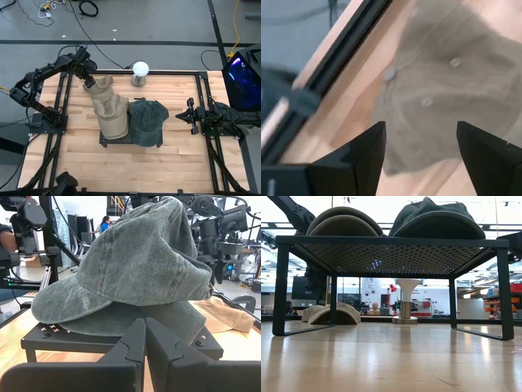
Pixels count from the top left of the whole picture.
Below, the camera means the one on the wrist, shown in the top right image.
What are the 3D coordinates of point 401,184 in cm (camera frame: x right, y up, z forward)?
(1.2, -10.5, 21.3)

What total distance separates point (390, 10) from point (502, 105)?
163 mm

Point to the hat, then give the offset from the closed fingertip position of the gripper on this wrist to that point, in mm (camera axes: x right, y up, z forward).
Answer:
(460,93), offset (39, 24, 37)

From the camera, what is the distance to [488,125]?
0.15 metres

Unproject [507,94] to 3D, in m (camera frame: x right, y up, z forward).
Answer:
(0.097, 0.003, 0.137)

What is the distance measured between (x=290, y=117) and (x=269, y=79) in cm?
4.7

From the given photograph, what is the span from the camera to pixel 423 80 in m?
0.17

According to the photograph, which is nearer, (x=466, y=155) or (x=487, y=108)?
(x=466, y=155)

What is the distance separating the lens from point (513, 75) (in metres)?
0.14

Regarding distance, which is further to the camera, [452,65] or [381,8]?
[381,8]

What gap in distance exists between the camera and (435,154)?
164 mm

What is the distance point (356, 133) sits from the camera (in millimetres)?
221

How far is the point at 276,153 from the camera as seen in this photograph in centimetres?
22.2

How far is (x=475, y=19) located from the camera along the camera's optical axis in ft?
0.51

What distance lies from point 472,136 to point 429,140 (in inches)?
3.24

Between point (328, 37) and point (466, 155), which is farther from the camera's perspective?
point (328, 37)

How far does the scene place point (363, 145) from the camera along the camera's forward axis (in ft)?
0.24

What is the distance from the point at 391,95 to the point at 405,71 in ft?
0.10
